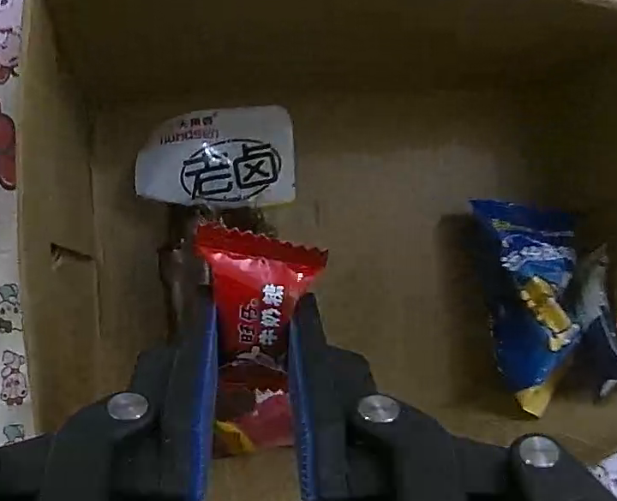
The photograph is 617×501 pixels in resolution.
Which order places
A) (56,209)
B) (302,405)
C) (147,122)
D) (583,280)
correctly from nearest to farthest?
(302,405) → (56,209) → (147,122) → (583,280)

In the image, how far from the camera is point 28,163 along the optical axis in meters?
0.13

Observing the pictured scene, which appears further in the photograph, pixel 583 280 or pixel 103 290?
pixel 583 280

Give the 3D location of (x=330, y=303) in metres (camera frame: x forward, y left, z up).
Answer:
(0.248, -0.010, -0.025)

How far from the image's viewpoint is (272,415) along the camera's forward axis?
22.5 centimetres

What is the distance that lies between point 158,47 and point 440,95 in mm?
157

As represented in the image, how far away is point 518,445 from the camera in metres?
0.07

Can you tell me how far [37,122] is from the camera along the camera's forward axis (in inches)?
5.58

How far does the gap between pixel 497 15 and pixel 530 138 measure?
0.11 meters

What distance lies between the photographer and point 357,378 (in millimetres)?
93

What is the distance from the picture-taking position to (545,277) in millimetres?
244

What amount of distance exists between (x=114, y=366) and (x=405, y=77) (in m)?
0.20

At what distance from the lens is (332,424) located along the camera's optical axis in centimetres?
8.2

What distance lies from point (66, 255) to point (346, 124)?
150mm

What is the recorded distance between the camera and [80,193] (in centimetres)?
20.1

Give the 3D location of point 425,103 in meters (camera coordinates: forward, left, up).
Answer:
(0.270, -0.064, 0.077)

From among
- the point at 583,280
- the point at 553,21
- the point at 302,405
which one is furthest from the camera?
the point at 583,280

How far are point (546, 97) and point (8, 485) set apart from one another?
31.7cm

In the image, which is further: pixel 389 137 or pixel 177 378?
pixel 389 137

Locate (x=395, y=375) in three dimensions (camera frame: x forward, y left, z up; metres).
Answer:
(0.251, -0.043, -0.061)

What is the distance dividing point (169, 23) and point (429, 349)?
0.19 metres

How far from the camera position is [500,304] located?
0.836ft

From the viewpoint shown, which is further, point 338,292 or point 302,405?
point 338,292
